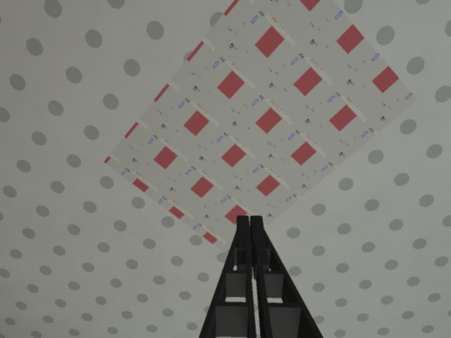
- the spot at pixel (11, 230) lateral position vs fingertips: left 31.3 cm
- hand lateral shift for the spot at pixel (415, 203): right 21.7 cm
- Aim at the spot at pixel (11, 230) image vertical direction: down
